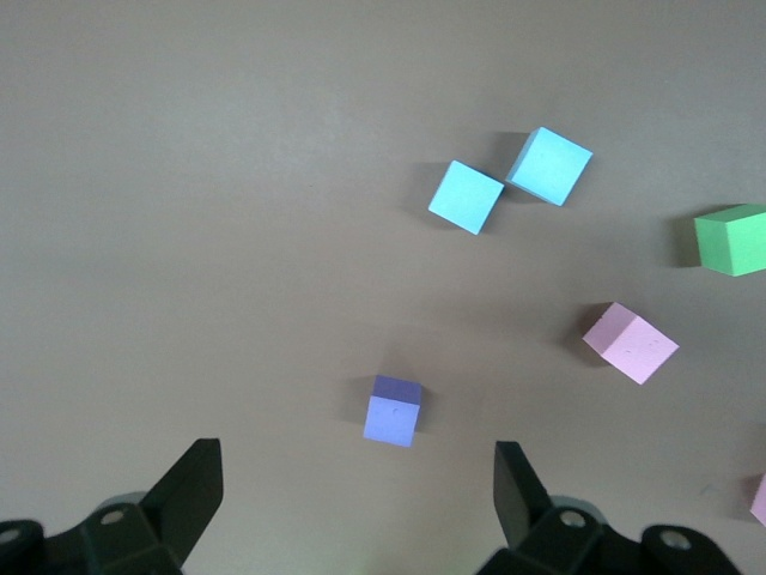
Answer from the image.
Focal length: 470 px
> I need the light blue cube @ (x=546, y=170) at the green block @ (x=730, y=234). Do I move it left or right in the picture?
Right.
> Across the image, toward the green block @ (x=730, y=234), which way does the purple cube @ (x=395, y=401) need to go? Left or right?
Right.
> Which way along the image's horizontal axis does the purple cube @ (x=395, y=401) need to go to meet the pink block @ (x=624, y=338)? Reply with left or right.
Right.
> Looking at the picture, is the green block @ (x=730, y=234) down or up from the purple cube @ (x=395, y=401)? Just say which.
Up.
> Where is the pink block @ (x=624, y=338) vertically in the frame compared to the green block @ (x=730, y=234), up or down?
Down.
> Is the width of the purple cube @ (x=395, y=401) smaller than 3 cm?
No.
